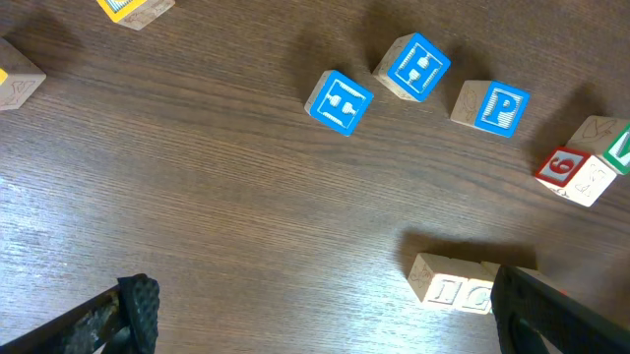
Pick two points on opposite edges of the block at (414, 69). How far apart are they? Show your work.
Real size: about 3.7 cm
Opposite edges: (389, 50), (435, 85)
Apparent size = sqrt((435 - 389)^2 + (85 - 50)^2) = 58 px
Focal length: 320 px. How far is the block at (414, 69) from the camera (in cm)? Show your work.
Depth = focal length * real size / apparent size = 320 * 3.7 / 58 = 20.4 cm
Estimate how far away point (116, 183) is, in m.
0.222
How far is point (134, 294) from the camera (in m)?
0.086
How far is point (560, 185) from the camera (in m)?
0.235
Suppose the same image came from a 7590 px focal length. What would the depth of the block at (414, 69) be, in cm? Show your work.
Depth = focal length * real size / apparent size = 7590 * 3.7 / 58 = 484.2 cm
